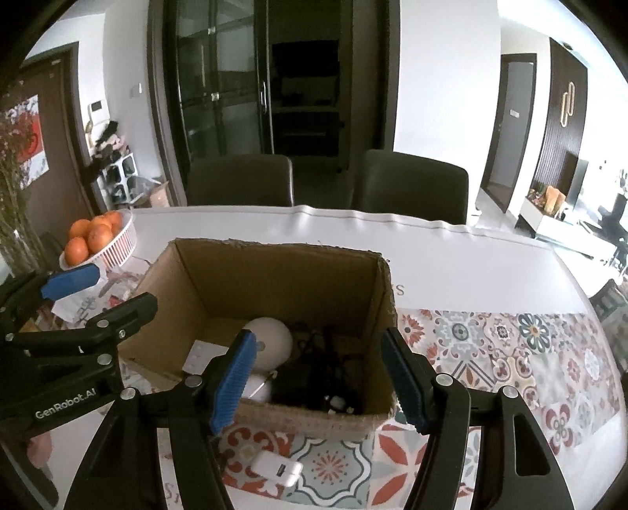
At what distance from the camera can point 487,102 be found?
0.84 meters

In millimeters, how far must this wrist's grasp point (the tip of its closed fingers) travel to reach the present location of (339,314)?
152

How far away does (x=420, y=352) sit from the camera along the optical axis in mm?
297

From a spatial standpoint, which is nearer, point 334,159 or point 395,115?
point 395,115

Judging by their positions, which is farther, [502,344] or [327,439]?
[502,344]

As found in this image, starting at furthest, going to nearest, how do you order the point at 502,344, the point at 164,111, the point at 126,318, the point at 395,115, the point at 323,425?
the point at 164,111 → the point at 395,115 → the point at 502,344 → the point at 323,425 → the point at 126,318

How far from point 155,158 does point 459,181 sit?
6.091ft

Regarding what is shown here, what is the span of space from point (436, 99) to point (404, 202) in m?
0.80

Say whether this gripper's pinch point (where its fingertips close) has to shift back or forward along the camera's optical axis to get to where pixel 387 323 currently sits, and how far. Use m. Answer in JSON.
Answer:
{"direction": "forward", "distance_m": 0.049}

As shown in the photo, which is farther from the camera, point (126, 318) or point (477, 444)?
point (477, 444)

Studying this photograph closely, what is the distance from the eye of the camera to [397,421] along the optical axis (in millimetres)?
230

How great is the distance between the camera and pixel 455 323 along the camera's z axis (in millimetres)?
329

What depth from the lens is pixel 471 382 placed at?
0.25m

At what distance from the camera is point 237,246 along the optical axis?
0.23m

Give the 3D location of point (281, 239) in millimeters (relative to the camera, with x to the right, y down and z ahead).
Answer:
(-74, -62, 492)

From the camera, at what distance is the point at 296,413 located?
0.386 feet

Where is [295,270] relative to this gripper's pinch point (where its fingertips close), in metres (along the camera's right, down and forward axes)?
(-0.023, -0.036, 0.111)

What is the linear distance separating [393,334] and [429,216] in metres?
0.69

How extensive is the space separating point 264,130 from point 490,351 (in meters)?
1.50

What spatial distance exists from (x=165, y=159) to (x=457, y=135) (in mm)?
1880

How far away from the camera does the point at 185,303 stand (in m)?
0.27

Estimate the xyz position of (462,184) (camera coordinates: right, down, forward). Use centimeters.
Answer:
(45.0, -26.8, 62.3)

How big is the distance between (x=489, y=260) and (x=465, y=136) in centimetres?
102.8

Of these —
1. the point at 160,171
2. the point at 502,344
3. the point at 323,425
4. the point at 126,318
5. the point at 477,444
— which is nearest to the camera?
the point at 126,318

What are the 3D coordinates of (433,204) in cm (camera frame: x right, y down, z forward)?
(35.9, -20.4, 66.9)

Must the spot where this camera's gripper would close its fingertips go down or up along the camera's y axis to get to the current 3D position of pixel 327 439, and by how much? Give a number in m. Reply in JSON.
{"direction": "down", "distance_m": 0.150}

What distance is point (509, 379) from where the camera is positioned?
0.799ft
